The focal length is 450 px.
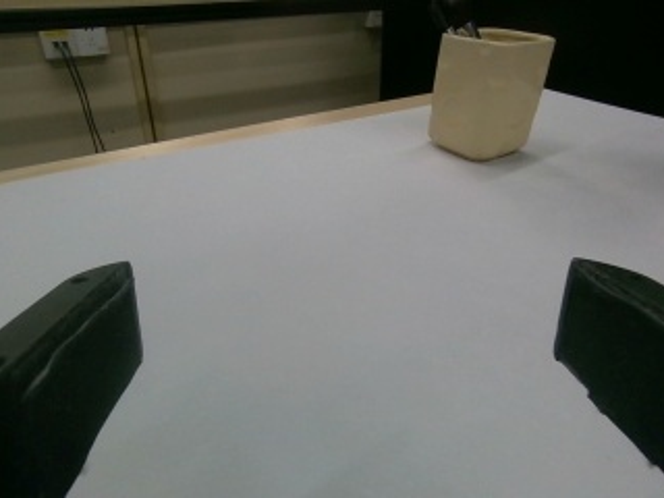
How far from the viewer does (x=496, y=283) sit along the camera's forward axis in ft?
0.934

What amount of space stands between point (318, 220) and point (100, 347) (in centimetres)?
26.7

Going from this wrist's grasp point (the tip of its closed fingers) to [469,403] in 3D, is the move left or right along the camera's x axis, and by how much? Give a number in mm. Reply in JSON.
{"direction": "right", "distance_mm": 59}

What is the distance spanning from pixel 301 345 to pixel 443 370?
7.1 centimetres

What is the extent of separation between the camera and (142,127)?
1.457 metres

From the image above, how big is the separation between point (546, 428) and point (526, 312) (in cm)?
7.8

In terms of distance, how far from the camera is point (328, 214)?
34.8cm

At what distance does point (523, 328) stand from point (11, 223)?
1.167 ft

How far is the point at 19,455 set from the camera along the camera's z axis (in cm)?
5.8

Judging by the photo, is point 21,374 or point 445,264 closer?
point 21,374

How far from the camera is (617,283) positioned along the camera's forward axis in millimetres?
81

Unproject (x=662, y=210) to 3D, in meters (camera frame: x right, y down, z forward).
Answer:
(0.266, -0.031, 0.379)

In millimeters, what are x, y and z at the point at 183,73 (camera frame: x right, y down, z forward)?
(-492, -582, 1455)

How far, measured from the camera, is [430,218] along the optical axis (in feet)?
1.145

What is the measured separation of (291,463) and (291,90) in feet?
5.527

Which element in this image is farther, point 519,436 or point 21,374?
point 519,436

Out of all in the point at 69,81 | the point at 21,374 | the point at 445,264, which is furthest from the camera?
the point at 69,81

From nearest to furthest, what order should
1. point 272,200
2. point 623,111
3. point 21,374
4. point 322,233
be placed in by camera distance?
point 21,374 < point 322,233 < point 272,200 < point 623,111

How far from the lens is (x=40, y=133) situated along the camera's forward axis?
50.01 inches

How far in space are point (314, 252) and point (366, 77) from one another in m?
1.742

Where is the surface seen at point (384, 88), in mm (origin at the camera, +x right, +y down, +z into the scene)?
(176, -542, 1527)

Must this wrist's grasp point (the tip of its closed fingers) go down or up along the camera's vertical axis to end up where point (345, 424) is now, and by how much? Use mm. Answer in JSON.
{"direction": "down", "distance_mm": 69}

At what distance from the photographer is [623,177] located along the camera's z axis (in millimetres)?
431

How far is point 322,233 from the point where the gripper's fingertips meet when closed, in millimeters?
213

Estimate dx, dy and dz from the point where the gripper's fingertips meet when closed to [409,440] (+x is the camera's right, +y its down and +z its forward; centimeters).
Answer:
(3.0, 7.4, 7.8)

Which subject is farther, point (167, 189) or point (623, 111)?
point (623, 111)

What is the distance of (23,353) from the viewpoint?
59 mm
